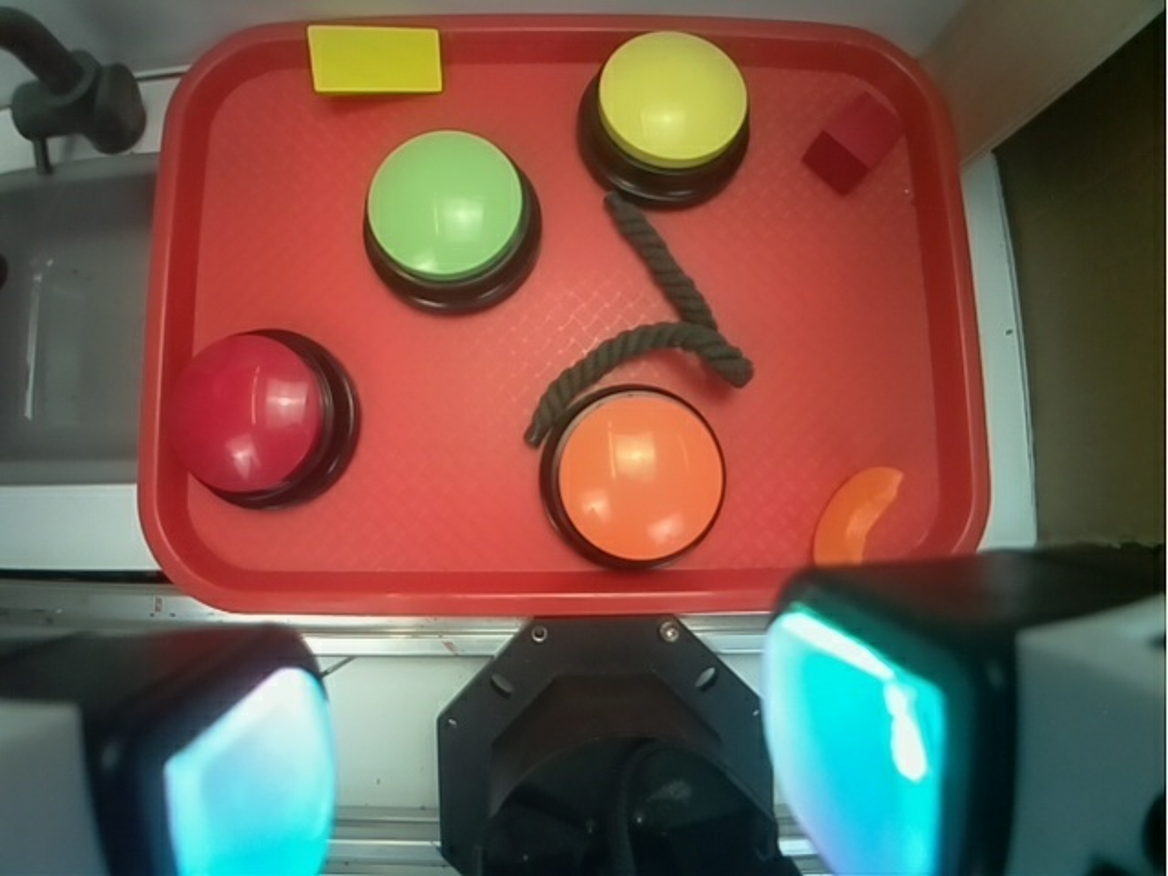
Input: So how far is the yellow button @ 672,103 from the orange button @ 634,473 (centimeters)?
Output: 17.3 centimeters
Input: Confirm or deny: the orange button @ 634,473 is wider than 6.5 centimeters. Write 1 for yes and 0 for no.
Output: 1
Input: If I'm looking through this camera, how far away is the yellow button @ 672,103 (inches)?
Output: 10.7 inches
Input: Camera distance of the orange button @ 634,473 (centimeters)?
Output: 25.7 centimeters
